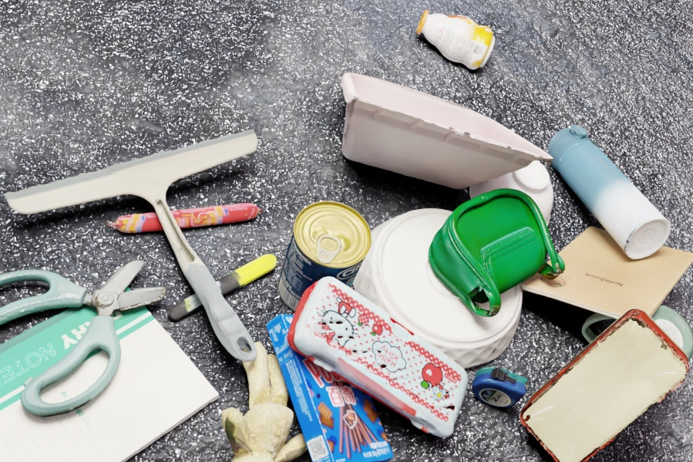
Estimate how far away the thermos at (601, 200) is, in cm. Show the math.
Edge pixels: (553, 134), (657, 250)
Actual size parallel to the image plane ≈ 20.3 cm
Size in pixels = √((657 - 553)² + (250 - 134)²) = 156 px
Focal length ≈ 710 px
Depth = focal length · actual size / size in pixels = 710 · 20.3 / 156 = 92.4 cm
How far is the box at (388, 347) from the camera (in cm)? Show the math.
Edge pixels: (299, 303), (461, 404)
Actual size parallel to the image plane ≈ 18.7 cm
Size in pixels = √((461 - 299)² + (404 - 303)²) = 191 px
Depth = focal length · actual size / size in pixels = 710 · 18.7 / 191 = 69.5 cm
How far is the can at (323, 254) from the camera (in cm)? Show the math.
Edge pixels: (352, 208), (290, 309)
Actual size parallel to the image plane ≈ 12.0 cm
Size in pixels = √((352 - 290)² + (309 - 208)²) = 119 px
Depth = focal length · actual size / size in pixels = 710 · 12.0 / 119 = 71.6 cm
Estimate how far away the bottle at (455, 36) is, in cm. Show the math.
Edge pixels: (419, 21), (491, 52)
Actual size parallel to the image plane ≈ 11.2 cm
Size in pixels = √((491 - 419)² + (52 - 21)²) = 78 px
Depth = focal length · actual size / size in pixels = 710 · 11.2 / 78 = 101.9 cm
